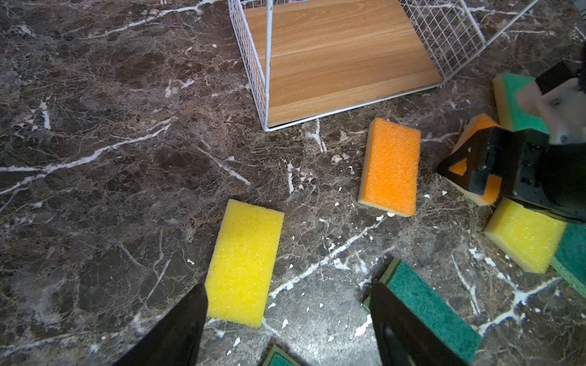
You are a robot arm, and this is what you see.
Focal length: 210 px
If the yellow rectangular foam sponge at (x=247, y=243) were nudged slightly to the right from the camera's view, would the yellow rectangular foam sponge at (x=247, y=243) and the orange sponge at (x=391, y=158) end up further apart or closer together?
closer together

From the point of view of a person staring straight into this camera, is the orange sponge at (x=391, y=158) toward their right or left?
left

